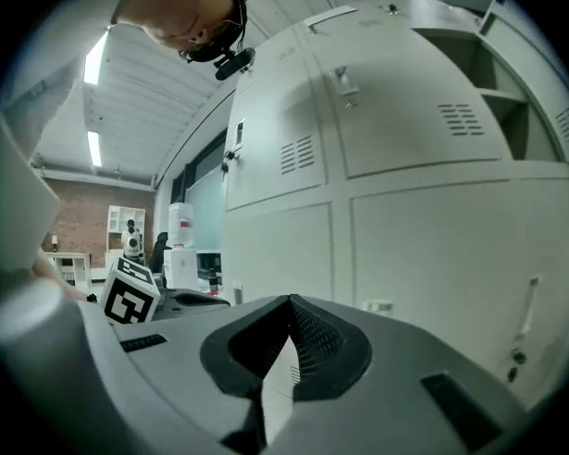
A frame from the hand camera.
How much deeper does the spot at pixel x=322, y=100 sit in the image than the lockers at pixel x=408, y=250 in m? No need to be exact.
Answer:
0.07 m.
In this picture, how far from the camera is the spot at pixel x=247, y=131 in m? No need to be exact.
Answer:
0.34 m.
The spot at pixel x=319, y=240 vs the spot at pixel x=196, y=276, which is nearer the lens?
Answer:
The spot at pixel x=319, y=240.
